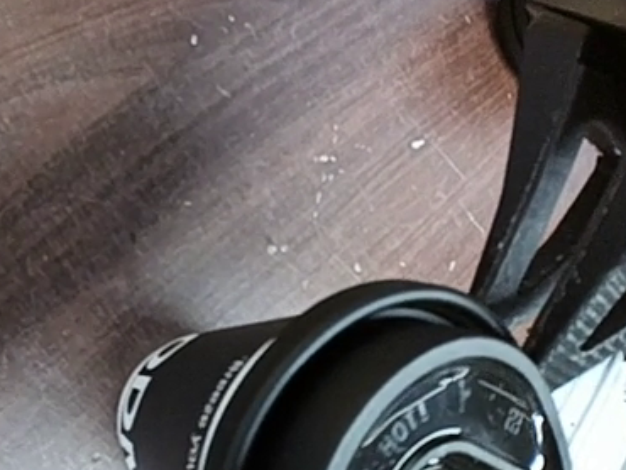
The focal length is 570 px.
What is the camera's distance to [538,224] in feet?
0.431

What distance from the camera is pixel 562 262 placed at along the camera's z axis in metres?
0.143

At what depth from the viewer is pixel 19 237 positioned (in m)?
0.170

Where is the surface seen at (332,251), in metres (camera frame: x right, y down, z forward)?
(0.008, 0.007, 0.243)

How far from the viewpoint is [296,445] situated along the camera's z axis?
3.48 inches

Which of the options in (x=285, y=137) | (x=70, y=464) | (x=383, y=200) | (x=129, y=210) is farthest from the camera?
(x=383, y=200)

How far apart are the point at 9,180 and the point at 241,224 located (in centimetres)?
8.9

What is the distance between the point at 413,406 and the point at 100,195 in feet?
0.452

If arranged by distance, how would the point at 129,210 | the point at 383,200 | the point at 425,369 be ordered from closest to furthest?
the point at 425,369 < the point at 129,210 < the point at 383,200

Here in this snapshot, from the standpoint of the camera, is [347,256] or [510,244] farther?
[347,256]

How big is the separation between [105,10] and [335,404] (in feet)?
0.575

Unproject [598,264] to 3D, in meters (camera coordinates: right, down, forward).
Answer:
(0.057, 0.005, 0.104)

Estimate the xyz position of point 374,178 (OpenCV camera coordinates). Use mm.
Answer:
(29, -26, 262)

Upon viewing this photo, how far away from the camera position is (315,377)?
97mm

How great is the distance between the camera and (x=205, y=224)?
21.1 centimetres

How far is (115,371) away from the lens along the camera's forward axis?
0.183 meters

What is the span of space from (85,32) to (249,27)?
7.2 cm

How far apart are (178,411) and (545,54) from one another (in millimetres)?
120

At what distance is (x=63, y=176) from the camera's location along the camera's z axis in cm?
18.1

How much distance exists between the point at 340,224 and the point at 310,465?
6.64 inches

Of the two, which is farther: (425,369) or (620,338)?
(620,338)

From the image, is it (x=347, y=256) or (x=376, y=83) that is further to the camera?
(x=376, y=83)

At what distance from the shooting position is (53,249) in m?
0.176
